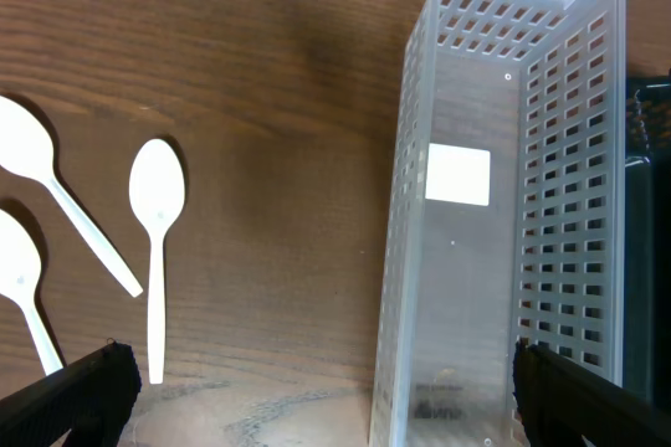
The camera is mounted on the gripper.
Estimate the distance from the fingertips to the white spoon at pixel 4,253.
A: 277 millimeters B: 132 millimeters
-> A
